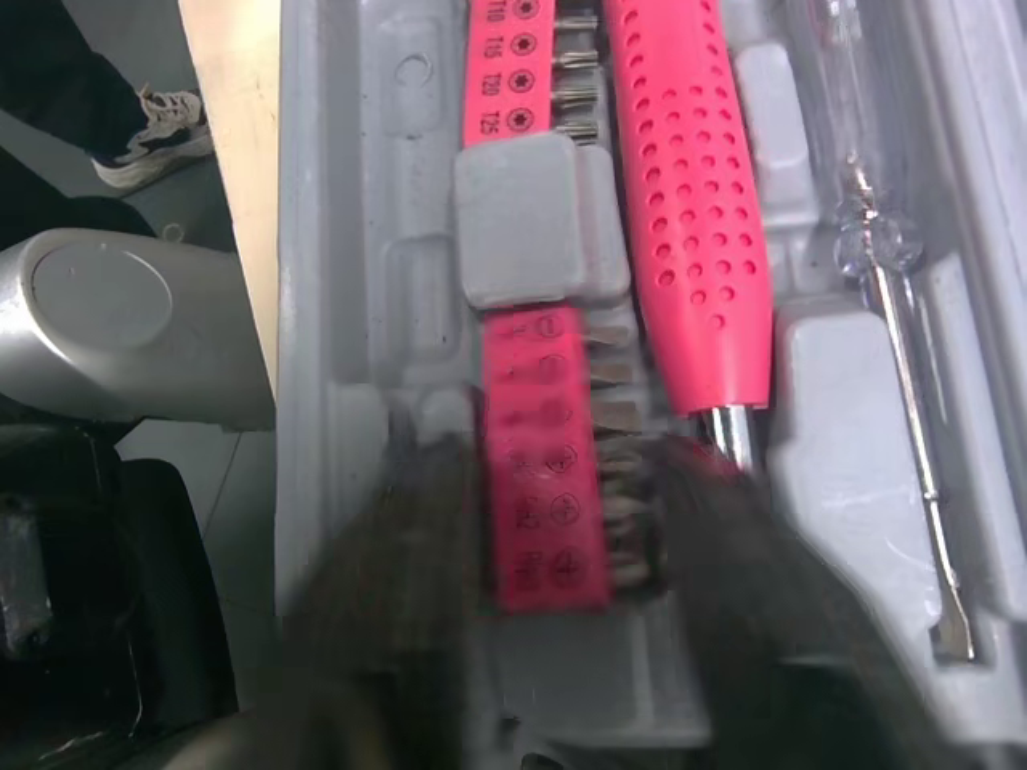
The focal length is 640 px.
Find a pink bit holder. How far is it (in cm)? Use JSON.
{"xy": [546, 483], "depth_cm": 9.1}
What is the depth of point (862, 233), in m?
0.10
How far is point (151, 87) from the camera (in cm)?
94.6
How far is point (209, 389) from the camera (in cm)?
30.1
